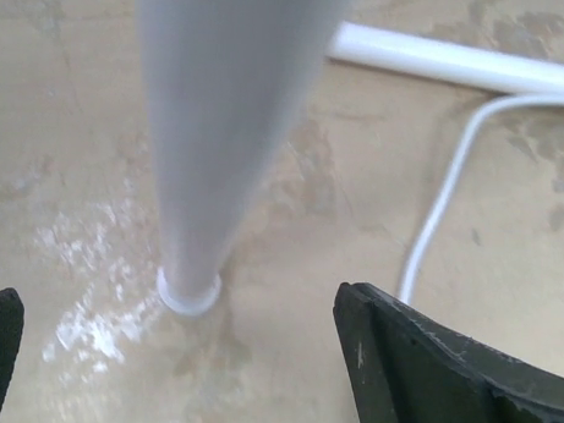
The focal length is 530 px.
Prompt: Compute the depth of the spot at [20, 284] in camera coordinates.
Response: About 31.2cm.

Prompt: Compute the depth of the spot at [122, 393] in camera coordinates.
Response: About 30.5cm.

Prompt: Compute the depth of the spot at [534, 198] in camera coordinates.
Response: About 38.3cm.

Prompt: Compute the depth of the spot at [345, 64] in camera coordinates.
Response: About 38.9cm.

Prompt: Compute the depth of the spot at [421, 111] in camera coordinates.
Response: About 38.8cm.

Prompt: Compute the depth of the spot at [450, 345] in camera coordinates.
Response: About 10.0cm.

